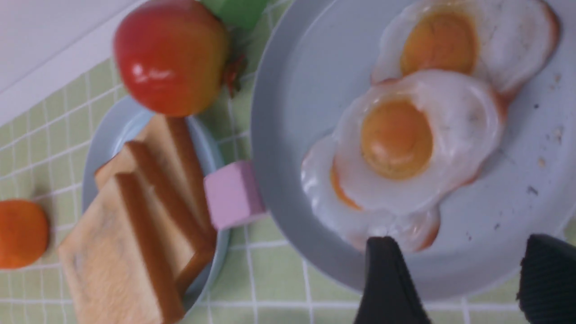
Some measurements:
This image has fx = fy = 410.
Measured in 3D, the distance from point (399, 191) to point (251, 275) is 13.4 cm.
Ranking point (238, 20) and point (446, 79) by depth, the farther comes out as point (238, 20).
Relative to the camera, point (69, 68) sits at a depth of 45.0 cm.
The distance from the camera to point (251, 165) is 26.2 cm.
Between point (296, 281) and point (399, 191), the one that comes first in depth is point (399, 191).
